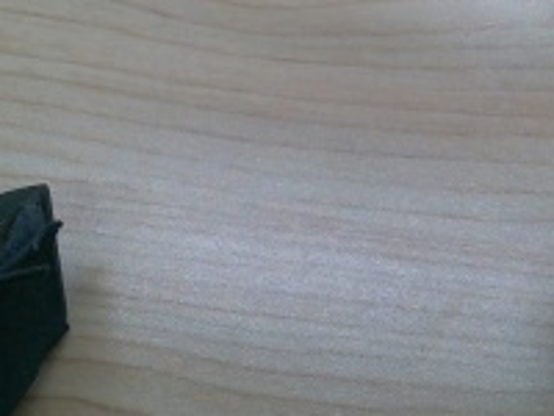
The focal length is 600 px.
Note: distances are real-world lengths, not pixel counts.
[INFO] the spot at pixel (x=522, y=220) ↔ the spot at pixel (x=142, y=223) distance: 6.6 cm
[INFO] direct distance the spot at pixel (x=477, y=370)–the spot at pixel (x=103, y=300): 6.1 cm
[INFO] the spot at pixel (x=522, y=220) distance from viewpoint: 10.3 cm
